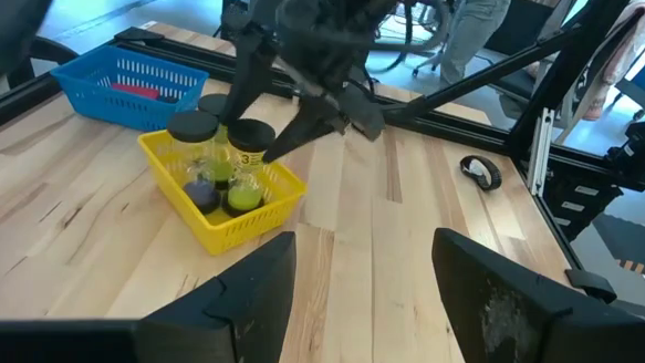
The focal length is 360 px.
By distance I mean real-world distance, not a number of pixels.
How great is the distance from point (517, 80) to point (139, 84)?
2315mm

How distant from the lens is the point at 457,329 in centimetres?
8.9

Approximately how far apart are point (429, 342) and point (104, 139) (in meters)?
0.434

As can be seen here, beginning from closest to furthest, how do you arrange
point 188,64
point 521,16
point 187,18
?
1. point 188,64
2. point 187,18
3. point 521,16

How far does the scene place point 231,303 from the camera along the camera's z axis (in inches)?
2.48

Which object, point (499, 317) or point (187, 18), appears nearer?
point (499, 317)

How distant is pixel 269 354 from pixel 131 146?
0.440 m

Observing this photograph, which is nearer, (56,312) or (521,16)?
(56,312)

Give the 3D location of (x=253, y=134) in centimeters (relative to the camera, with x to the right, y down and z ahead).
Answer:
(-6.5, -4.5, 34.7)

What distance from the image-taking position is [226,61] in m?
0.668

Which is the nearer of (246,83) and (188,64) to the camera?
(246,83)

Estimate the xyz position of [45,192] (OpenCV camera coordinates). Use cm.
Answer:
(-27.6, 1.0, 36.6)

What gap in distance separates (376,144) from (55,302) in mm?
450

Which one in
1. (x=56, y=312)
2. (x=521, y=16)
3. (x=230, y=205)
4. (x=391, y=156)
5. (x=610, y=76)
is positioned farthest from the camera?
(x=521, y=16)

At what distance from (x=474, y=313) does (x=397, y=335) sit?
0.272m

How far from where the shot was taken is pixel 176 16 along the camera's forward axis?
300.4 cm

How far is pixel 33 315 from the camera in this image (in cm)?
27.5

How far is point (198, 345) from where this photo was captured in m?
0.046

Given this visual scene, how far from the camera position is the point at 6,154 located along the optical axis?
393mm

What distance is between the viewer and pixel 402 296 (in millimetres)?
362

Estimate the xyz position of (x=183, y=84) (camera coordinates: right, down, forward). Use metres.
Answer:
(-0.204, -0.142, 0.532)

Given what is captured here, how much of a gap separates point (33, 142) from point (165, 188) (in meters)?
0.176

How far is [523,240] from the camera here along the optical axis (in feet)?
1.558
